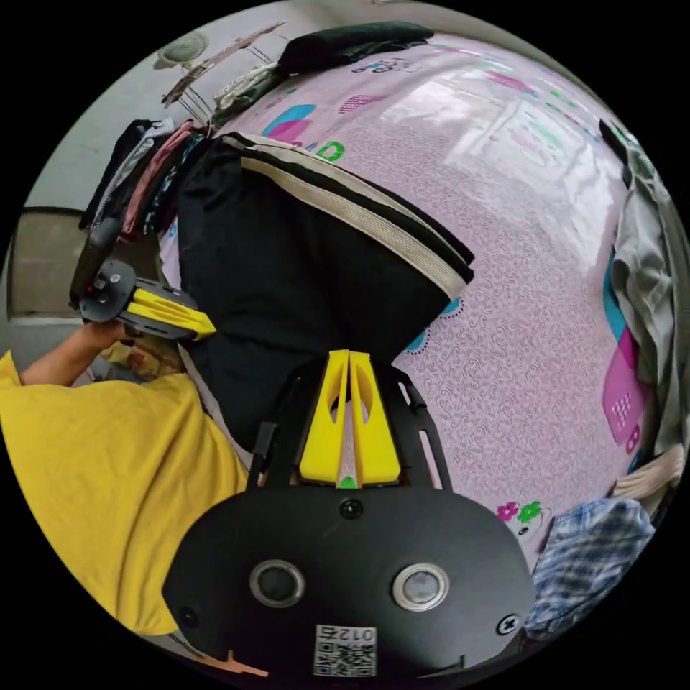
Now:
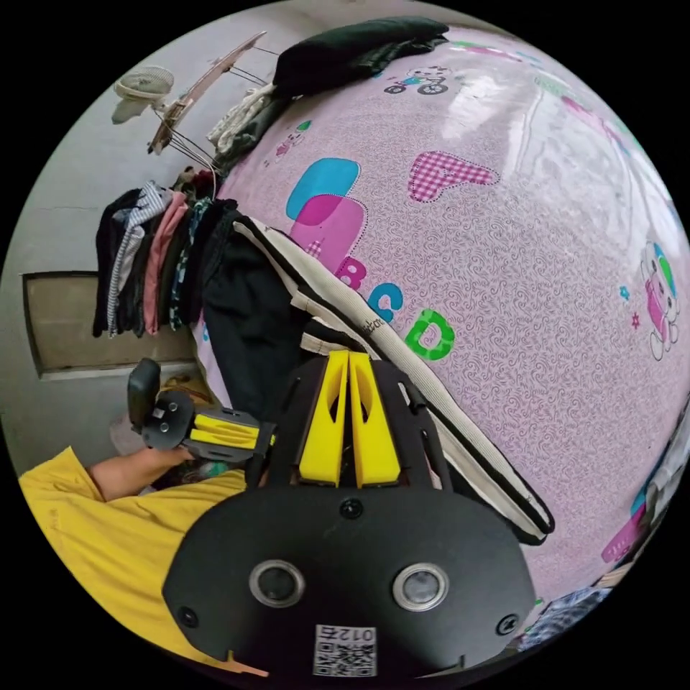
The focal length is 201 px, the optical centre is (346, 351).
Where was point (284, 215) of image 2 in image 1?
[260, 136]
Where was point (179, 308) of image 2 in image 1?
[155, 214]
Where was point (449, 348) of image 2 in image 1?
[341, 156]
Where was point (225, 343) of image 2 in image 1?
[190, 215]
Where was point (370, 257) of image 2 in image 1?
[306, 138]
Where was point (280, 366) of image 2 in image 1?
[229, 206]
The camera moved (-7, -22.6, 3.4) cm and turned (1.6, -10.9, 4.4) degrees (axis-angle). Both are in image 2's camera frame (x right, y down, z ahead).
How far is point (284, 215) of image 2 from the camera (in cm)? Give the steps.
In image 1: (260, 136)
Lens distortion: too large to triangulate
Depth by eye ≈ 26.1 cm
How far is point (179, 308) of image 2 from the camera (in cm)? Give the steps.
In image 1: (155, 214)
Lens distortion: too large to triangulate
Depth by eye ≈ 39.6 cm
